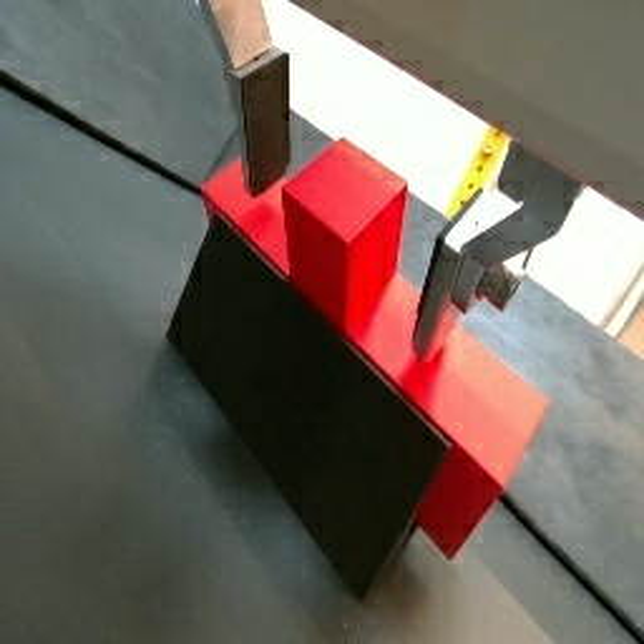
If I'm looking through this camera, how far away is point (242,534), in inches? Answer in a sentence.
The estimated depth of point (242,534) from the camera is 4.7 inches.
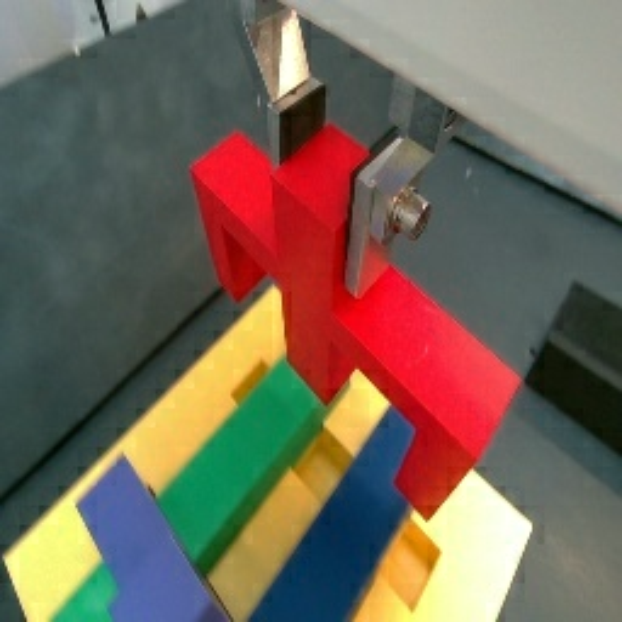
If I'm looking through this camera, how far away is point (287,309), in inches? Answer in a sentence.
The estimated depth of point (287,309) from the camera is 6.9 inches.
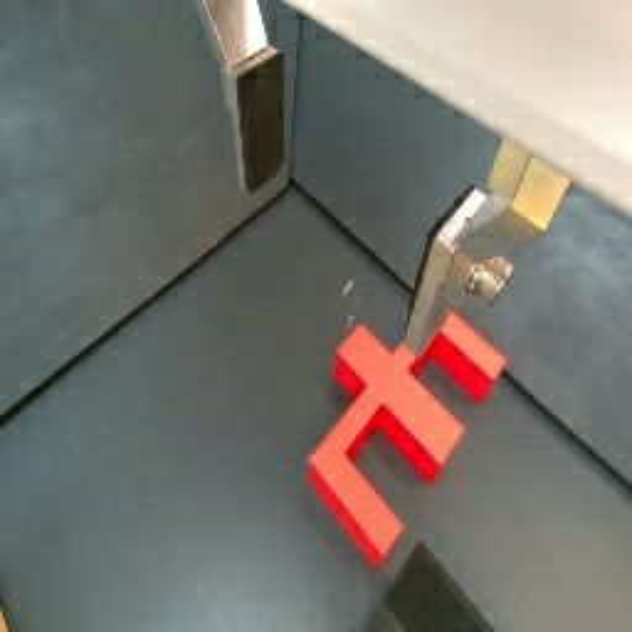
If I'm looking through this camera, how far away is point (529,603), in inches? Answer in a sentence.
The estimated depth of point (529,603) from the camera is 10.0 inches.
